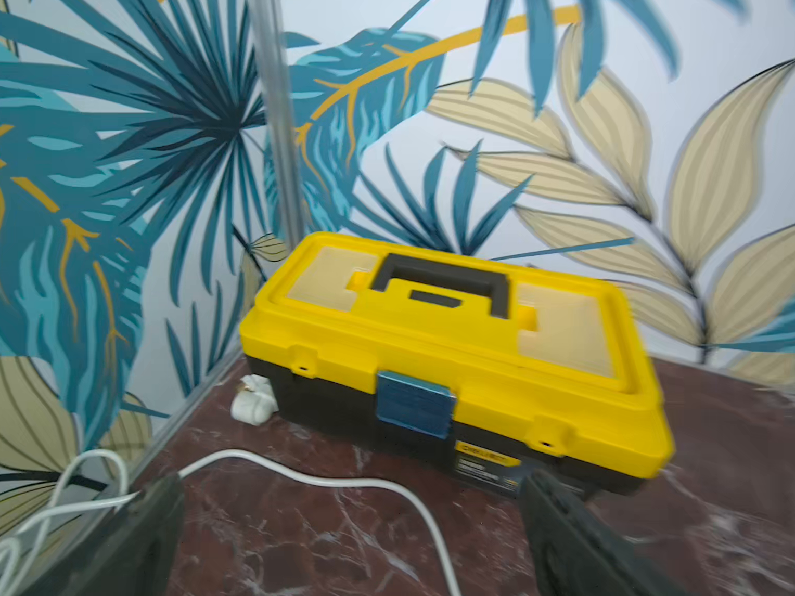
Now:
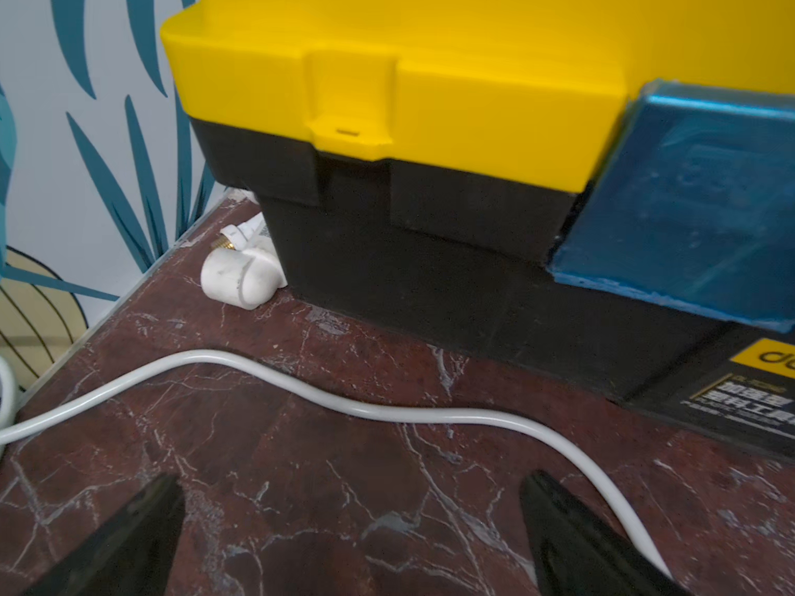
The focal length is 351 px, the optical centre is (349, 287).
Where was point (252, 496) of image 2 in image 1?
[257, 527]
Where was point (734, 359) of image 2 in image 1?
[456, 449]
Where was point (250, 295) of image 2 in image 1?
[258, 418]
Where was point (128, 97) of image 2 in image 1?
[193, 302]
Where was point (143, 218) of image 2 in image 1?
[190, 367]
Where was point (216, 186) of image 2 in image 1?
[232, 338]
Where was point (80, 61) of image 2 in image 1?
[175, 290]
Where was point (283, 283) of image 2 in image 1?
[276, 409]
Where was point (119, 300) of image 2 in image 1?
[171, 418]
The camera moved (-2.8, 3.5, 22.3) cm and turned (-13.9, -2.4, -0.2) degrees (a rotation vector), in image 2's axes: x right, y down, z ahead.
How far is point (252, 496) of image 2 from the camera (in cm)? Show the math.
Match in image 1: (257, 527)
Lens distortion: small, but non-square pixels can throw off triangulation
Estimated depth ≈ 17.5 cm
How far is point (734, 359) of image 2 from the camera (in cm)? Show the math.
Match in image 1: (456, 449)
Lens distortion: small, but non-square pixels can throw off triangulation
Estimated depth ≈ 13.1 cm
